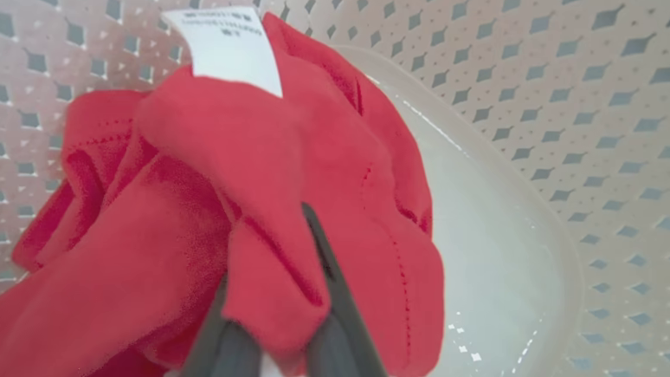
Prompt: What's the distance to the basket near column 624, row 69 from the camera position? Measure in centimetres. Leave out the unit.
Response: 15.7

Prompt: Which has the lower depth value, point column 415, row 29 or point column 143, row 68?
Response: point column 143, row 68

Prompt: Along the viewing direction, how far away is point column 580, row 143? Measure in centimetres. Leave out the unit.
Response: 18.0

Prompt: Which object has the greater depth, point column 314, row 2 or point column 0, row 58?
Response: point column 314, row 2

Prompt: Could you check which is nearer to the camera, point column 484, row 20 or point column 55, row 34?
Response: point column 55, row 34

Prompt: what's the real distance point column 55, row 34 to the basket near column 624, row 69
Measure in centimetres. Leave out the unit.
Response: 17.9

